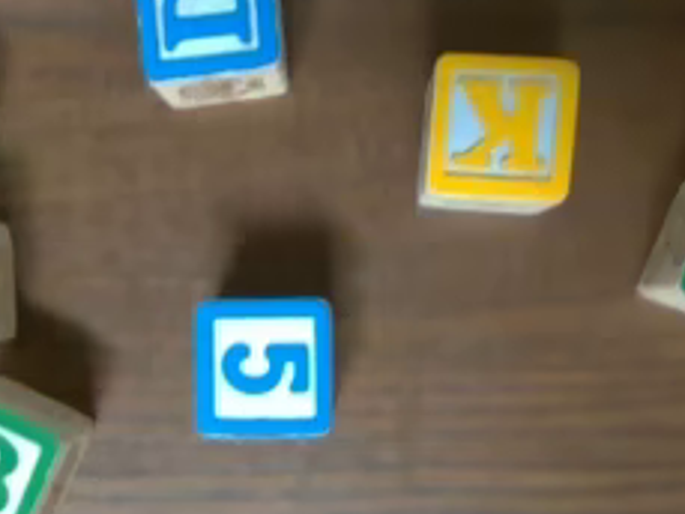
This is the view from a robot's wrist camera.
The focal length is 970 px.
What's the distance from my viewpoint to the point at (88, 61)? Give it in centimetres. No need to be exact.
I'd estimate 25 cm.
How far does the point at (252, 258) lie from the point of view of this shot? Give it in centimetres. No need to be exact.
Approximately 24 cm.
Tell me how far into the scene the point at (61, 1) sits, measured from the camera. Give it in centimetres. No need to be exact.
The depth is 25 cm.
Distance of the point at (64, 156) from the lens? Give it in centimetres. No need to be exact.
Looks like 25 cm.
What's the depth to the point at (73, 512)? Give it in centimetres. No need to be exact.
It's about 24 cm away.
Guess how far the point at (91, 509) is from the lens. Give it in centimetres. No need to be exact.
Maybe 24 cm.
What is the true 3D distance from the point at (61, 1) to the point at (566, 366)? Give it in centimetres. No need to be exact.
roughly 16 cm
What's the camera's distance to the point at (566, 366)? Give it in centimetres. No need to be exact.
About 24 cm from the camera.
